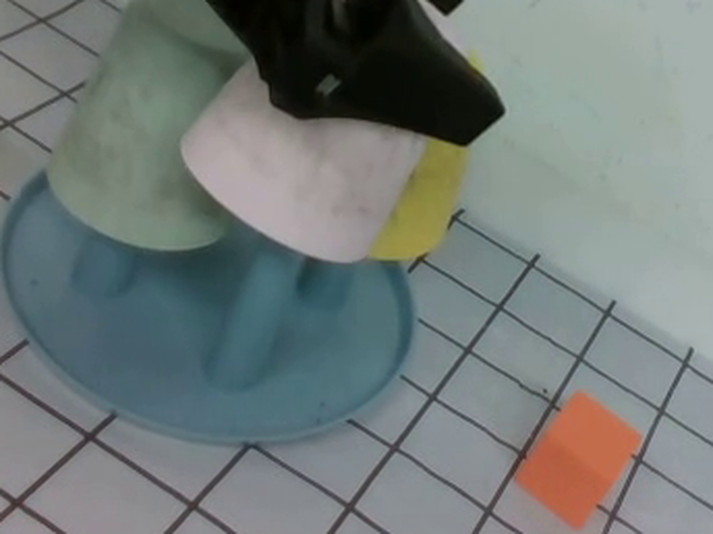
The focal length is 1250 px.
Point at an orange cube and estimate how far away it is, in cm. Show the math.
Pixel: (589, 443)
Endpoints: (545, 504), (612, 414)
Span in pixels = sqrt((612 - 545)^2 + (504 - 414)^2) = 112 px
True span ≈ 4.2 cm
Depth = focal length * true span / span in pixels = 1250 * 4.2 / 112 = 46.9 cm
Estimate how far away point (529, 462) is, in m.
0.475
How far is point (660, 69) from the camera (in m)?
0.525
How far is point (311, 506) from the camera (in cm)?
43.7
